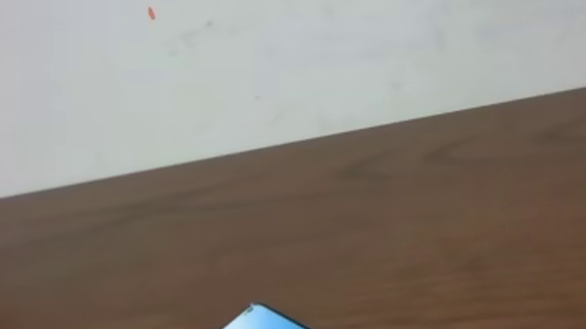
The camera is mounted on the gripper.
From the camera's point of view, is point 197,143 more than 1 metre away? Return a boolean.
False

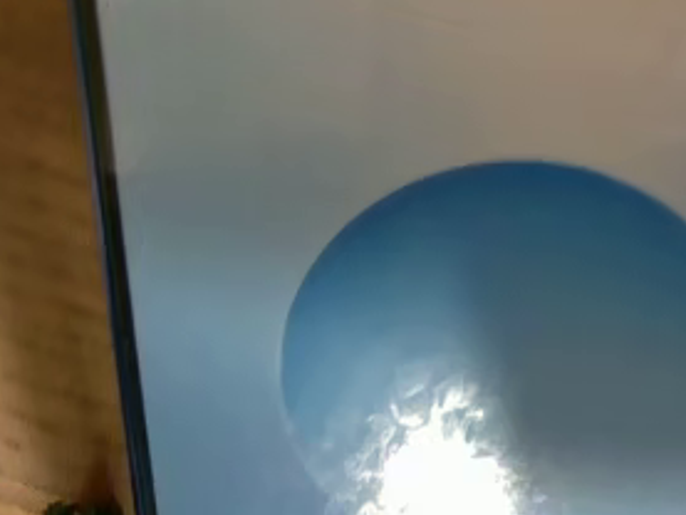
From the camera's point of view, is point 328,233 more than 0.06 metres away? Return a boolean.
True

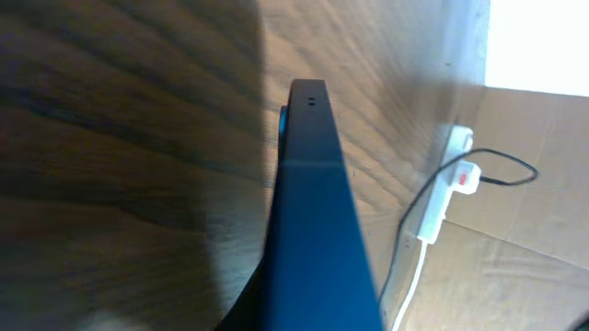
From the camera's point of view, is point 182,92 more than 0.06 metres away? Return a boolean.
True

